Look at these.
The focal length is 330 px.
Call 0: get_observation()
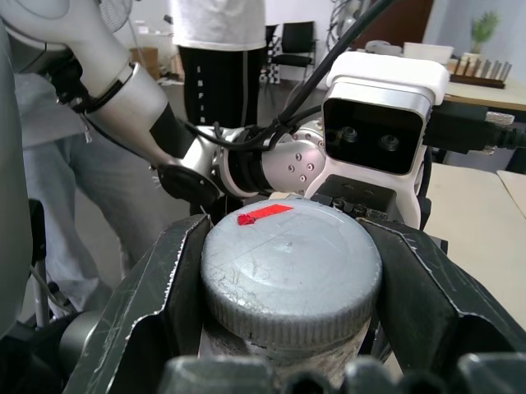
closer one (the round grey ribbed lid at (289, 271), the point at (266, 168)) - the round grey ribbed lid at (289, 271)
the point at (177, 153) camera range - 313 mm
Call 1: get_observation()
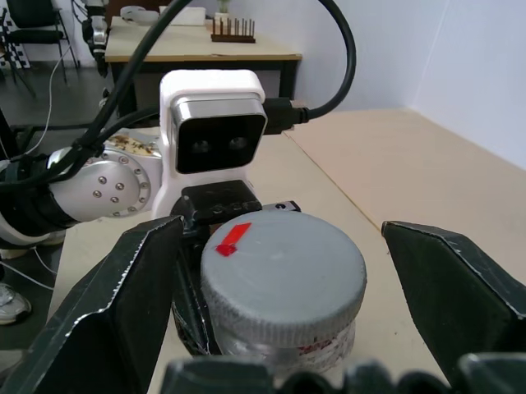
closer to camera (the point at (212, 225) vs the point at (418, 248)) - the point at (418, 248)
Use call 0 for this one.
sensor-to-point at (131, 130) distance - 287 mm
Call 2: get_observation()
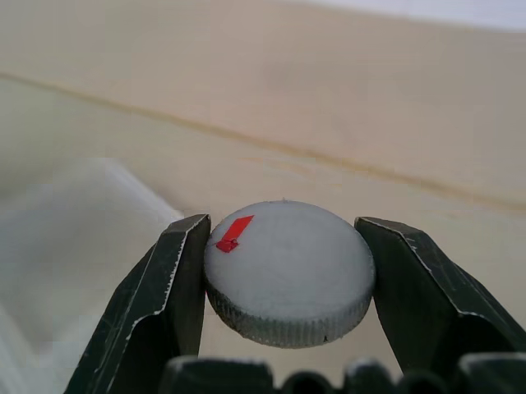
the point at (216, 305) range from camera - 78 mm
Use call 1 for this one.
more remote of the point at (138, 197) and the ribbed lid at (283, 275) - the point at (138, 197)
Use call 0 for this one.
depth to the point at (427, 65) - 123 mm
